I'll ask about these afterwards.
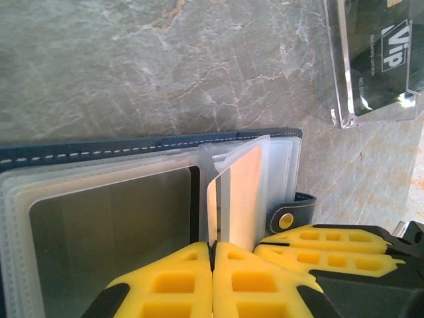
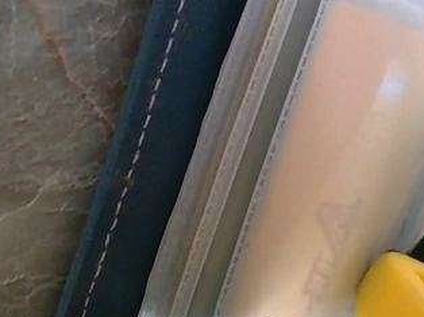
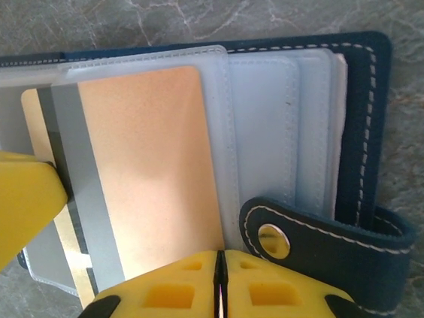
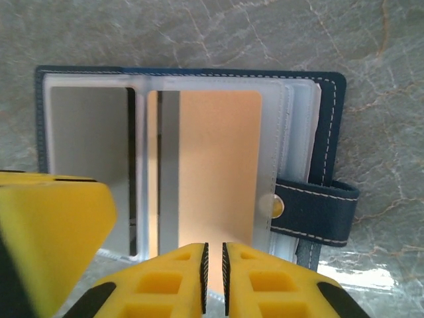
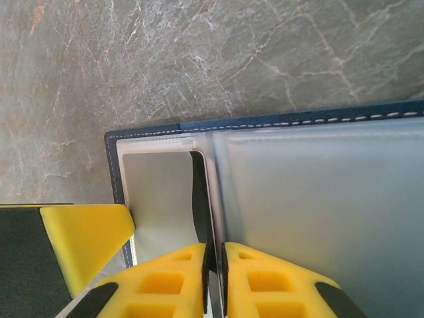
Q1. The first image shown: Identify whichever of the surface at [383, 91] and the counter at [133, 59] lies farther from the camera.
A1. Between the counter at [133, 59] and the surface at [383, 91], the one that lies farther from the camera is the surface at [383, 91].

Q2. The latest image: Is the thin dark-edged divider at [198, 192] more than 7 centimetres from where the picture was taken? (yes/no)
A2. yes

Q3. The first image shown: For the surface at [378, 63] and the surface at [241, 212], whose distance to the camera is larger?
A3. Of the surface at [378, 63] and the surface at [241, 212], the one with the larger depth is the surface at [378, 63].

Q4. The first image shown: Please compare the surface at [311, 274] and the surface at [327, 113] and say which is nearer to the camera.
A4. Of the surface at [311, 274] and the surface at [327, 113], the shallower in depth is the surface at [311, 274].

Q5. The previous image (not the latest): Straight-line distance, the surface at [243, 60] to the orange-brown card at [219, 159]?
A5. As the crow flies, the surface at [243, 60] to the orange-brown card at [219, 159] is 4.5 centimetres.

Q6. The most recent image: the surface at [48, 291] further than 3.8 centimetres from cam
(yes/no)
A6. yes

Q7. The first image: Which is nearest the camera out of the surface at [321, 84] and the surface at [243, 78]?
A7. Weighing the surface at [321, 84] against the surface at [243, 78] for camera distance, the nearer is the surface at [243, 78].

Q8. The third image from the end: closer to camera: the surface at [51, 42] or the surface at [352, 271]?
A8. In the depth comparison of the surface at [51, 42] and the surface at [352, 271], the closer one is the surface at [352, 271].

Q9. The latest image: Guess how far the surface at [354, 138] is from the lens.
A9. From where the picture was taken, the surface at [354, 138] is about 6.1 centimetres away.

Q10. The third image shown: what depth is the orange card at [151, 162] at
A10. The distance between the camera and the orange card at [151, 162] comes out to 8.8 centimetres.

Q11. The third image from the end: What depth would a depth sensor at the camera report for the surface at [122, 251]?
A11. The range from the camera to the surface at [122, 251] is 10.4 centimetres.

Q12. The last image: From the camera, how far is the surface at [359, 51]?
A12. From where the picture was taken, the surface at [359, 51] is about 6.0 centimetres away.

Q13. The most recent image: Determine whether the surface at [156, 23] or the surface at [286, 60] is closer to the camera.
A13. Weighing the surface at [156, 23] against the surface at [286, 60] for camera distance, the nearer is the surface at [286, 60].

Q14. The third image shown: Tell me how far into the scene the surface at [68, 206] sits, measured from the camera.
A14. The estimated depth of the surface at [68, 206] from the camera is 10.6 centimetres.

